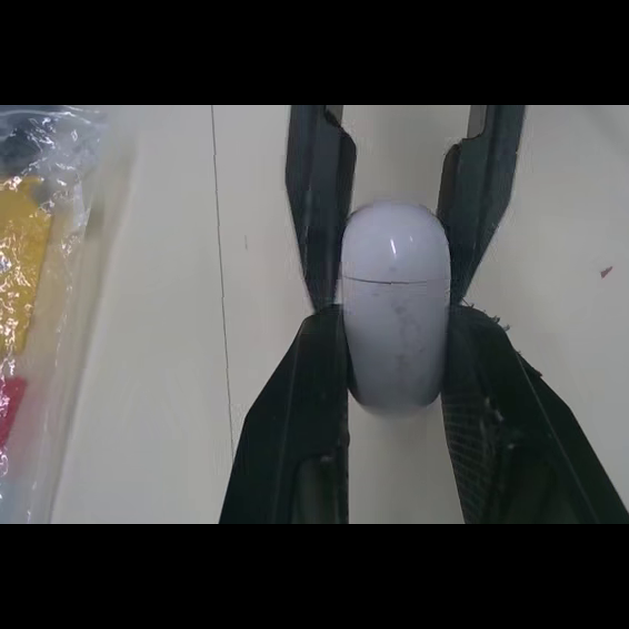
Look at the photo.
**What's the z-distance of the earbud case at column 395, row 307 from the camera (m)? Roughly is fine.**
0.08 metres

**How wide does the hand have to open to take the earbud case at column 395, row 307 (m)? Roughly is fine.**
0.02 metres

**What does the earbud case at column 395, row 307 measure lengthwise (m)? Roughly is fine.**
0.04 metres

